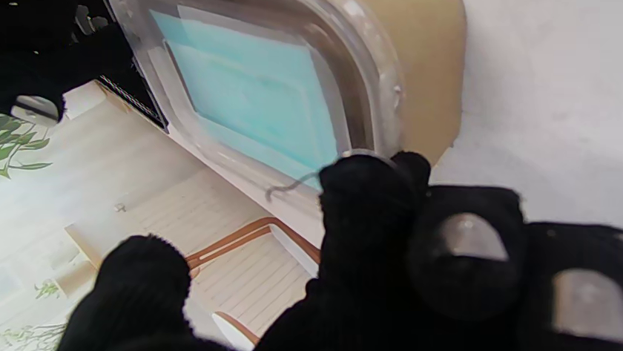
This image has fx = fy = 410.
Of point (317,133) and point (388,7), the one with the larger depth is point (317,133).
Point (523,63) appears at a camera distance of 15cm.
Point (454,250) appears at a camera distance of 7cm.
Of point (526,10) and point (429,210), the one in front from the camera's view is point (429,210).
